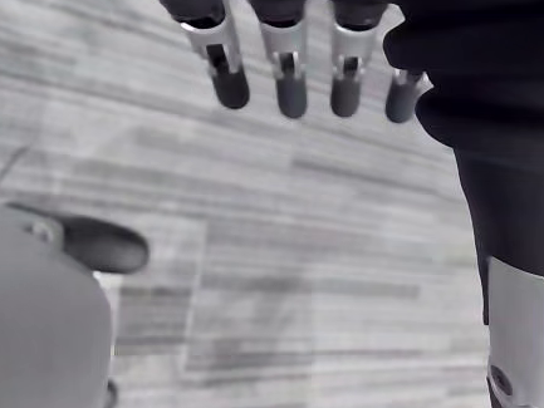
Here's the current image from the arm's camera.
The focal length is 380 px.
Taking depth into account, what's the distance between the spot at pixel (148, 28) and the spot at pixel (160, 30)? [mm] Answer in a sentence.
Measured in 3D, the distance from the spot at pixel (148, 28) to the spot at pixel (160, 30) is 16 mm.

So how far away from us is the spot at pixel (408, 387) in this picture? [mm] Answer in a sentence.
The spot at pixel (408, 387) sits 807 mm from the camera.

Depth to the spot at pixel (78, 68), please. [mm] Answer in a sentence.
The camera depth at the spot at pixel (78, 68) is 588 mm.

